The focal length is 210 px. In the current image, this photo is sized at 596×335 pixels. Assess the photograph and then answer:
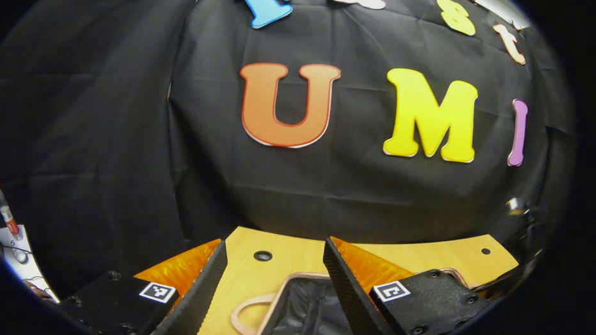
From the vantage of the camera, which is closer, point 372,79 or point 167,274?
point 167,274

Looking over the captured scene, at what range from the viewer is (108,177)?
0.358 metres

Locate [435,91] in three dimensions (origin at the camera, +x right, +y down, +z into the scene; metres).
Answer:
(0.411, -0.242, 0.450)

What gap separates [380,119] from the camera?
49.9 centimetres

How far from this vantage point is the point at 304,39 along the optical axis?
1.623 ft

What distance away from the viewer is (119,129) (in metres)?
0.368

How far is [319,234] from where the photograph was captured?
595mm

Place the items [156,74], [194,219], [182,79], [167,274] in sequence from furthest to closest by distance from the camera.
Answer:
1. [194,219]
2. [182,79]
3. [156,74]
4. [167,274]

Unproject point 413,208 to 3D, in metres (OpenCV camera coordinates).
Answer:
(0.349, 0.144, 0.524)

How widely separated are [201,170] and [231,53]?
451 millimetres

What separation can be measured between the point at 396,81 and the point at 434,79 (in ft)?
0.444

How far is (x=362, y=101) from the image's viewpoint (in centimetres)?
50.1

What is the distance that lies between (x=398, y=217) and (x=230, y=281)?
1.620ft

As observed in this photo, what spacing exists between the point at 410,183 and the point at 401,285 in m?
0.518

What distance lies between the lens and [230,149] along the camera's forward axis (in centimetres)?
57.7

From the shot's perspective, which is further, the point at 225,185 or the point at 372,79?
the point at 225,185

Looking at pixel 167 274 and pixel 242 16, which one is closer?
pixel 167 274

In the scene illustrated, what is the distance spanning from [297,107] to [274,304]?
534 mm

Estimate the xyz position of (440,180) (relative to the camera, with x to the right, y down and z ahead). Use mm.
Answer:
(425, 50, 490)

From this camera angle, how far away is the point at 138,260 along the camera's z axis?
44.4cm

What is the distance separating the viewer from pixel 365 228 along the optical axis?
1.859 feet

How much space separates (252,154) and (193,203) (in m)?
0.298

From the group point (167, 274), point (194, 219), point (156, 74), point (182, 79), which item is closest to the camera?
point (167, 274)
